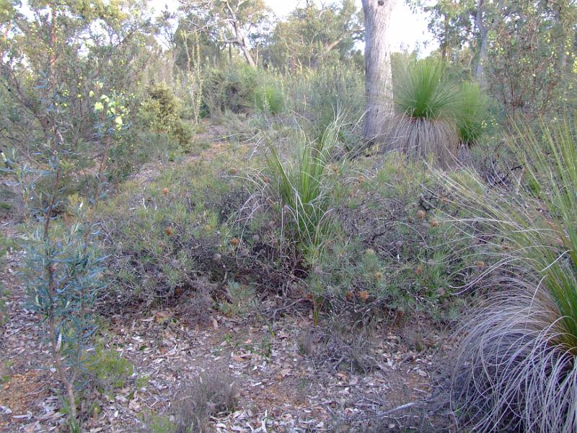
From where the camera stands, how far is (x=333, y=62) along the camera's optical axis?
382 inches

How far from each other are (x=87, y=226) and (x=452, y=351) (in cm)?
215

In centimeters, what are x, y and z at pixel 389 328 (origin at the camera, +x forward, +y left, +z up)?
(328, -70, -78)

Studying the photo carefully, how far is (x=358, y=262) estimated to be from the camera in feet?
10.4

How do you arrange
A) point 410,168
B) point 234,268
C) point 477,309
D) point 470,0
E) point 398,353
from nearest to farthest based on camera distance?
1. point 477,309
2. point 398,353
3. point 234,268
4. point 410,168
5. point 470,0

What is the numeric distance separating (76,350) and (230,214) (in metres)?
1.76

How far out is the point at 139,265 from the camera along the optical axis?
335 cm

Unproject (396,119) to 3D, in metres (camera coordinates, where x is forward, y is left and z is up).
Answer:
(6.46, -1.47, 1.32)

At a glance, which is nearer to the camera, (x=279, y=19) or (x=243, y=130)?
(x=243, y=130)

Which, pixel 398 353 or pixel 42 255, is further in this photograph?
pixel 398 353

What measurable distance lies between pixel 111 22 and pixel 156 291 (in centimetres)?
216

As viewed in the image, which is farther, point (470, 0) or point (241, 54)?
point (241, 54)

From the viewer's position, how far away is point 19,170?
2.11 m

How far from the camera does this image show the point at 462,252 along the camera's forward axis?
130 inches

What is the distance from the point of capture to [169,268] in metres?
3.22

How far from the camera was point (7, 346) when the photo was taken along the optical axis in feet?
10.1

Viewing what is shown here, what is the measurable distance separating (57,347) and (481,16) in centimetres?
2263

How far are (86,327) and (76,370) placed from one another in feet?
1.28

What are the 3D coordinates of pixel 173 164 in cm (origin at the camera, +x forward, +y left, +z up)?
(655, 159, 71)

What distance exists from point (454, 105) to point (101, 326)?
5.24m

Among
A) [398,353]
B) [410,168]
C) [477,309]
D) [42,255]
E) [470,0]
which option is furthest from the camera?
[470,0]

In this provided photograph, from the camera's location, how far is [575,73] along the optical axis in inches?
189

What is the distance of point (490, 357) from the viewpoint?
2.19 metres
